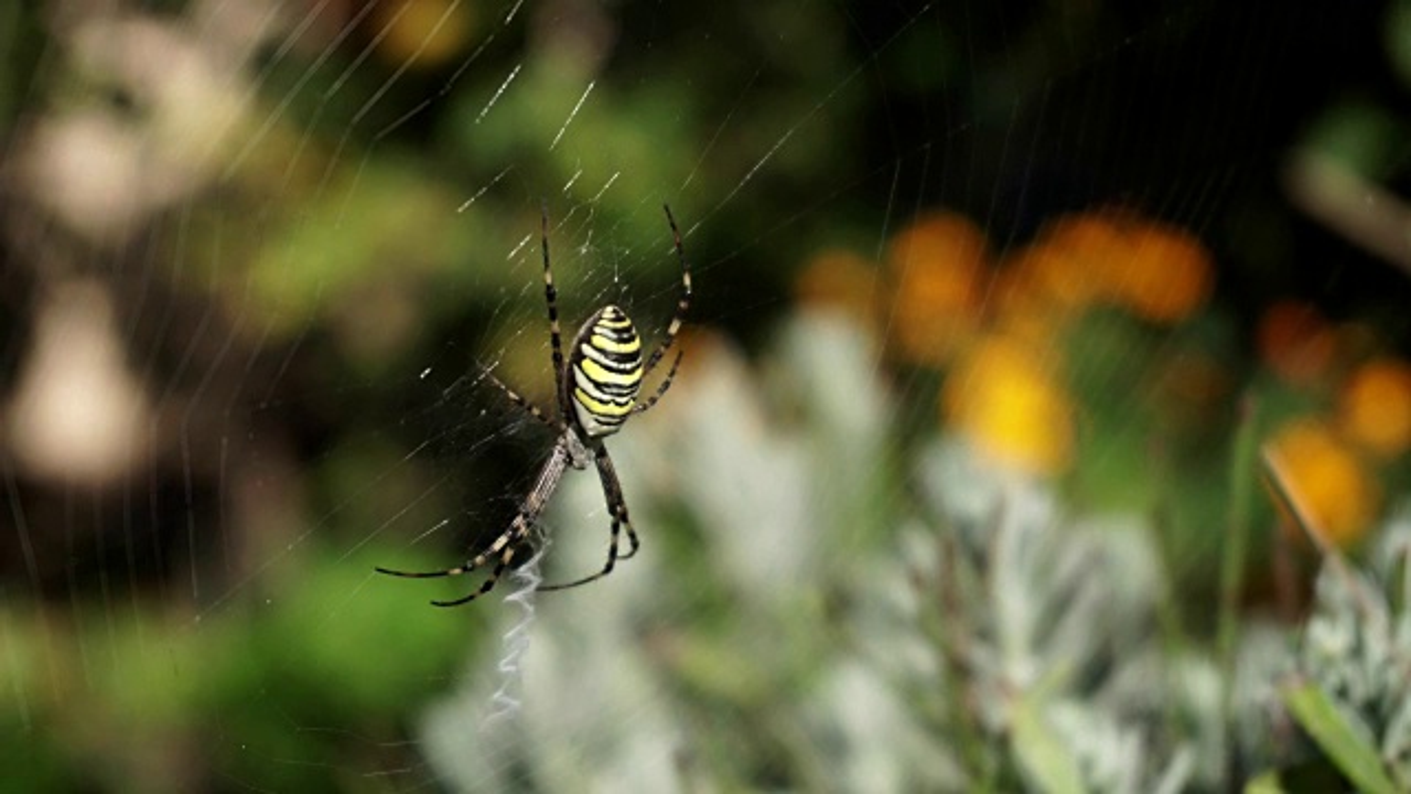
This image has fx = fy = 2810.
What would the spider at (580, 422) measure tip to tip? [meters] Number only. 0.04
How far back from the lens is the spider at (580, 422)? [meters] Number only. 0.29
